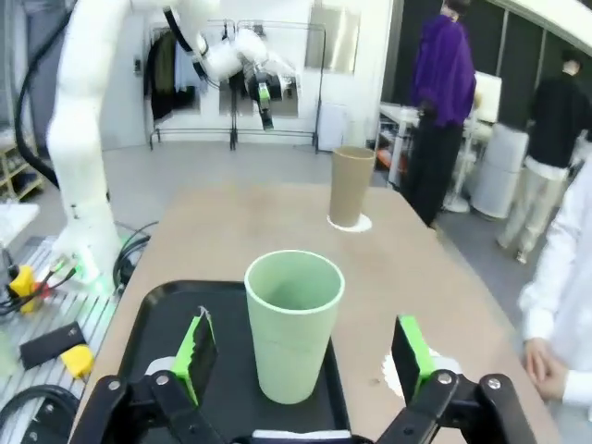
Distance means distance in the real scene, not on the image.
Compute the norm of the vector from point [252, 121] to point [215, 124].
The Euclidean distance from point [252, 121] to point [215, 124] measures 46.4 centimetres.
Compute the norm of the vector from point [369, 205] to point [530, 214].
The Euclidean distance from point [369, 205] to point [530, 214] measures 206.2 centimetres.
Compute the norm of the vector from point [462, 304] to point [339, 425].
The Euclidean distance from point [462, 304] to point [339, 425] measures 31.1 centimetres.
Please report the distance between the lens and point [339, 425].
Point [339, 425] appears at a camera distance of 31.4 centimetres.
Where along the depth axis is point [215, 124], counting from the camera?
From the lens, point [215, 124] is about 384.4 centimetres away.
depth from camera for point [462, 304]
From the lens, point [462, 304] is about 50.6 centimetres away.
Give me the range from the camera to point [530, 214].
Looking through the camera, point [530, 214] is about 211.7 centimetres away.
